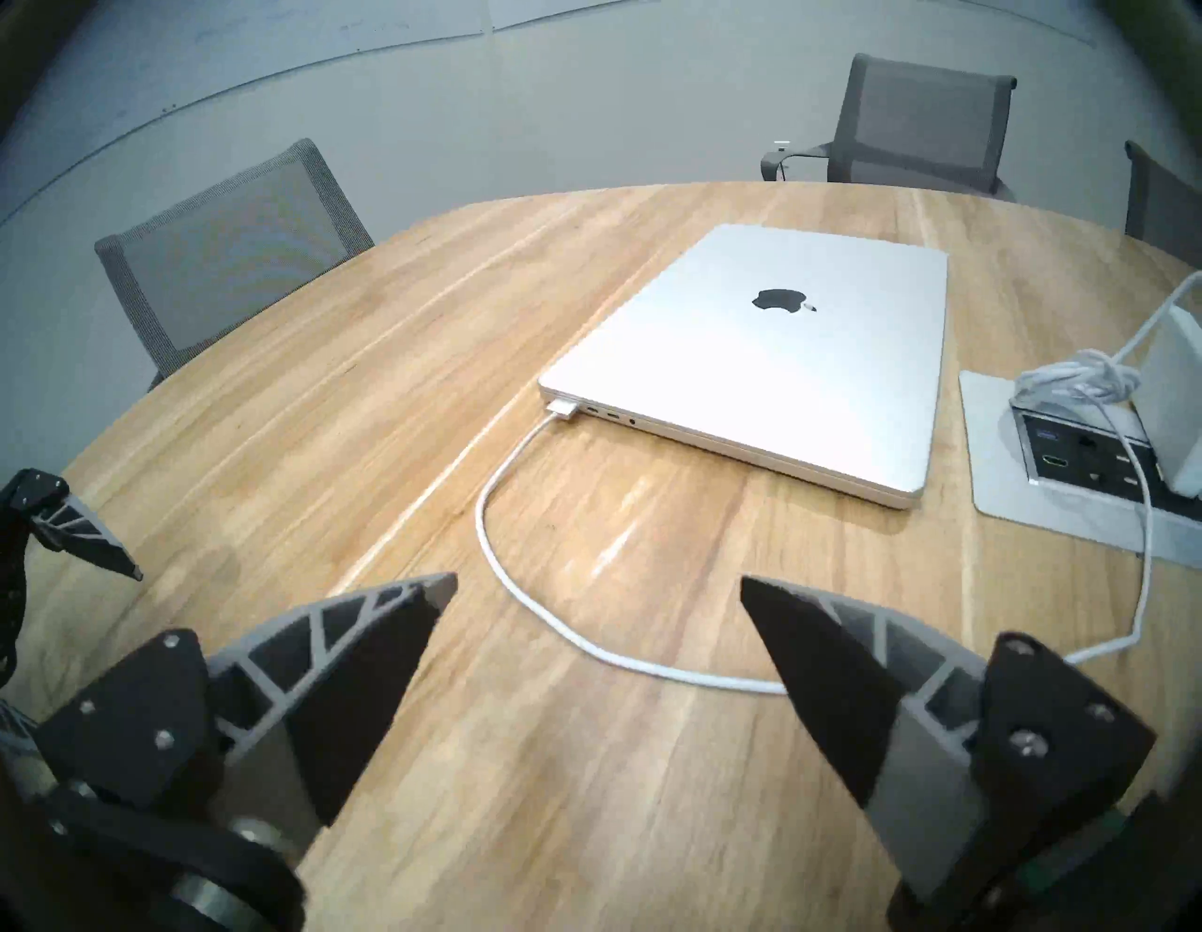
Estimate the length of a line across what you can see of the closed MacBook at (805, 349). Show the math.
Physical size ≈ 21.9 cm
Edge pixels: (626, 302), (939, 385)
Apparent size = sqrt((939 - 626)^2 + (385 - 302)^2) = 324 px
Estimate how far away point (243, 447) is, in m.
0.33
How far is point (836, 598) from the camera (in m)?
0.09
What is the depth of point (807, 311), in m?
0.30
